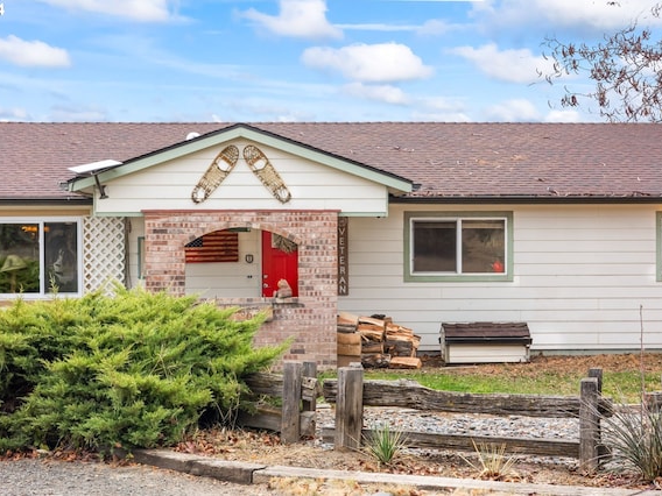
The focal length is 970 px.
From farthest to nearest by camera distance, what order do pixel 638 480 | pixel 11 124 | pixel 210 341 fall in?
pixel 11 124
pixel 210 341
pixel 638 480

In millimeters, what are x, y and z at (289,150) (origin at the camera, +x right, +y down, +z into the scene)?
(-603, -1418, 14129)

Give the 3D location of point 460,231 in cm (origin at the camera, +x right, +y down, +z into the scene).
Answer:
(219, -29, 1639)

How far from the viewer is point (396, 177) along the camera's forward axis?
14171 millimetres

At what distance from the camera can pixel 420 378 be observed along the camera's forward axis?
13.8 m

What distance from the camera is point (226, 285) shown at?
16.5m

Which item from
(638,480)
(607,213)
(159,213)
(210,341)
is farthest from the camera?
(607,213)

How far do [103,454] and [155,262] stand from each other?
6.12 metres

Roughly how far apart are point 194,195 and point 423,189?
4024mm

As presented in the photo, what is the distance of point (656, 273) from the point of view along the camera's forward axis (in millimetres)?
16744

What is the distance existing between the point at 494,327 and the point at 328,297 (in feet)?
10.4

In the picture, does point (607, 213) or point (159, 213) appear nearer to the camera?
point (159, 213)

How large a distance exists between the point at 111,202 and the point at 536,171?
763cm

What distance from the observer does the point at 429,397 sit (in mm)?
8311

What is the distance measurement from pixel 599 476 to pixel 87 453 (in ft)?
14.2

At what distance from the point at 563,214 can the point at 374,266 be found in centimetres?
336

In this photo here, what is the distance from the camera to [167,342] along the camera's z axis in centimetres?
905

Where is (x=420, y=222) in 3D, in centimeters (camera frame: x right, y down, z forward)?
(151, -42, 1645)

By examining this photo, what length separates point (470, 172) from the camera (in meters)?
17.1

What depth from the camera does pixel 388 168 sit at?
685 inches

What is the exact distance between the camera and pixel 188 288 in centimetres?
1637

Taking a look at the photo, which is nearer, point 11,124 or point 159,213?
point 159,213

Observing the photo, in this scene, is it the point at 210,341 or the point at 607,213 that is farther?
the point at 607,213
